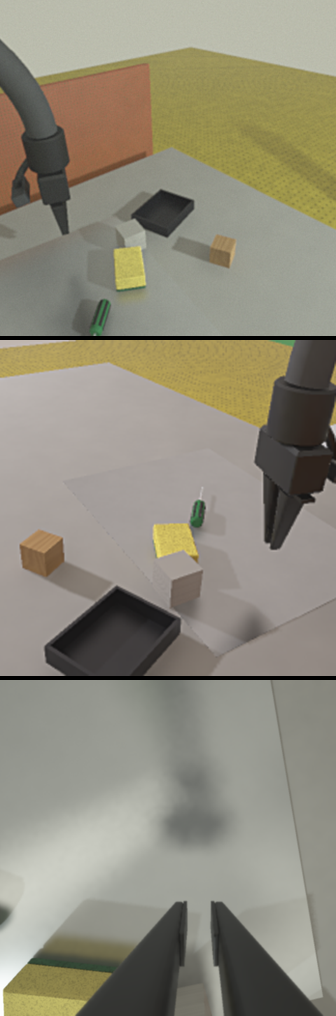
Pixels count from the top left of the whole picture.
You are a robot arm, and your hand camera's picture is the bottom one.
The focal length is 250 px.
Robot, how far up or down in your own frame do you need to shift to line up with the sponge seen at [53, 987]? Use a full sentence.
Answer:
In the tool frame, the up-or-down offset from the tool line to the sponge seen at [53, 987] is 3.1 in down.
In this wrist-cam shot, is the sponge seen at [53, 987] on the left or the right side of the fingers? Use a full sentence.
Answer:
In the photo, the sponge seen at [53, 987] is found to the left of the gripper.
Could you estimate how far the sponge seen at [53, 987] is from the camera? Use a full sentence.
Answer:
Relative to the camera, the sponge seen at [53, 987] sits at a depth of 6.9 in.
